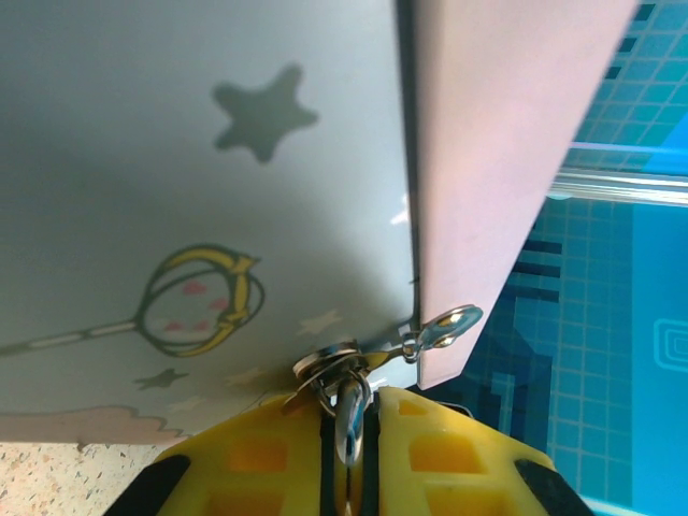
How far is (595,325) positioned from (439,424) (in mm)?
707

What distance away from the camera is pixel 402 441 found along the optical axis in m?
0.068

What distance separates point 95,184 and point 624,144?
79.4cm

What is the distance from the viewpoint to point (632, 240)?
69.7 centimetres

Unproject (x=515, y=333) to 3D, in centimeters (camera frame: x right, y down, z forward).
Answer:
(28.1, 12.5, 68.2)

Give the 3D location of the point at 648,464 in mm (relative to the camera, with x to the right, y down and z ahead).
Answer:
(429, 292, 583)

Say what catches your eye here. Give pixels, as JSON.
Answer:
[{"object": "small eyelet", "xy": [446, 328]}]

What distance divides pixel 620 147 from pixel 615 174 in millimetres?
65

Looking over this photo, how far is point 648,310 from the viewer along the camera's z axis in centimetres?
65.5

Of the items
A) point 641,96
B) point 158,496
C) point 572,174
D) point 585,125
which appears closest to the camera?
point 158,496

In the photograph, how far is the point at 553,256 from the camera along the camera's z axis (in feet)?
2.343

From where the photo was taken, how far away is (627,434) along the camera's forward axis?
0.601m

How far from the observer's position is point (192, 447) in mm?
66

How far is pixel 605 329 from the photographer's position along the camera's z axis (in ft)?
2.155

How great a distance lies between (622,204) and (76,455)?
831mm

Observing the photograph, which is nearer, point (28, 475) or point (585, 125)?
point (28, 475)

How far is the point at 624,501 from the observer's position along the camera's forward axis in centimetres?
57.4

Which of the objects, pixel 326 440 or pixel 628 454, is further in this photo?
pixel 628 454
